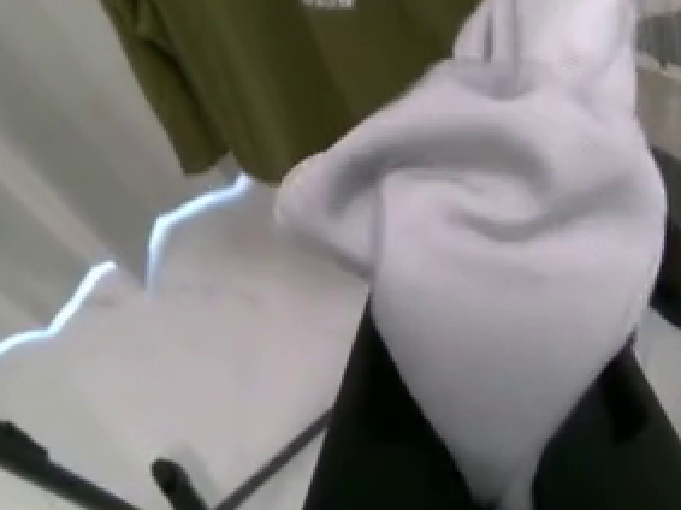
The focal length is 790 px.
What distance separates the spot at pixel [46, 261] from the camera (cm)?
approx. 139.2 centimetres
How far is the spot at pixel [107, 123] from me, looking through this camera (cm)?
approx. 129.8 centimetres
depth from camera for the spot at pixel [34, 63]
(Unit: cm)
approx. 116.6 centimetres
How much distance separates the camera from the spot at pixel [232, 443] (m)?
approx. 1.232 metres
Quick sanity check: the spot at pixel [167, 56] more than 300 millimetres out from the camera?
yes
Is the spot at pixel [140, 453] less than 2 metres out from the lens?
yes
